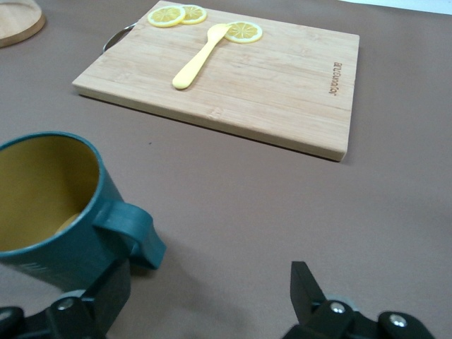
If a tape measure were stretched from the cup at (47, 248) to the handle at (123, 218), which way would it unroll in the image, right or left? right
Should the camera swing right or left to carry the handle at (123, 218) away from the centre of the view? right
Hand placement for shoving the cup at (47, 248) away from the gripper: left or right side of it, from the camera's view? right
